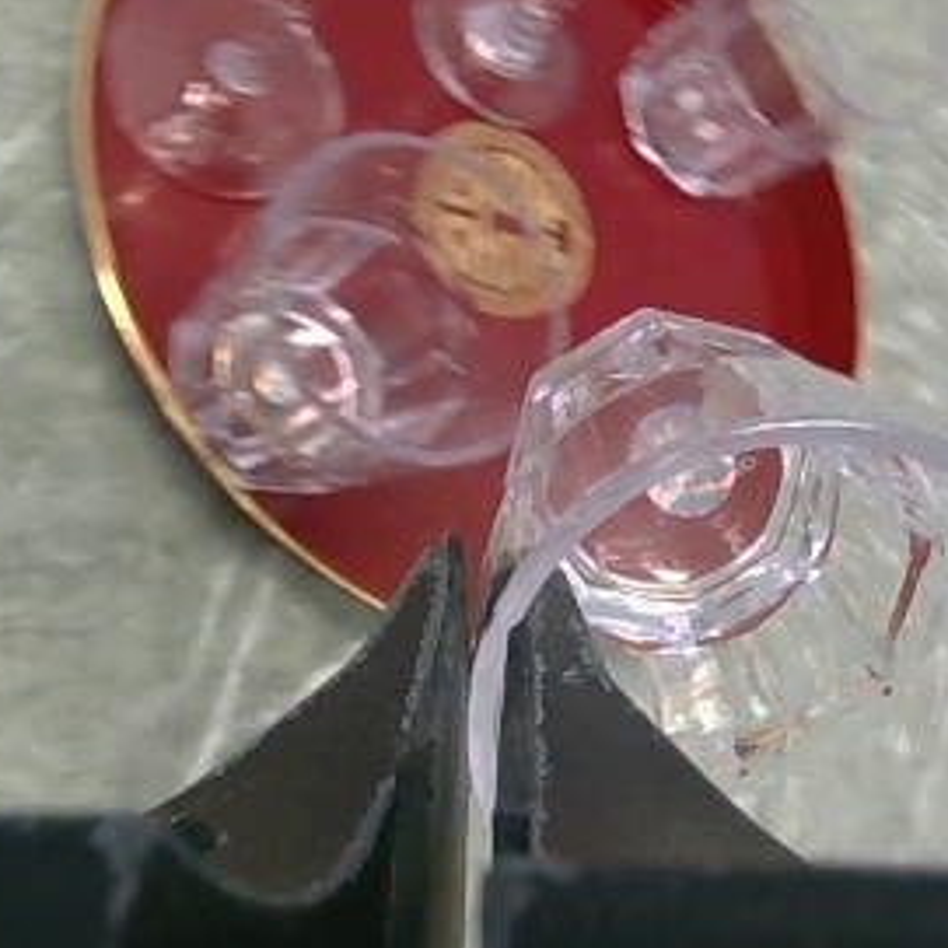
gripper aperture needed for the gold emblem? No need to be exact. Approximately 68mm.
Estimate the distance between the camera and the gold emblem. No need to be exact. Approximately 467mm.
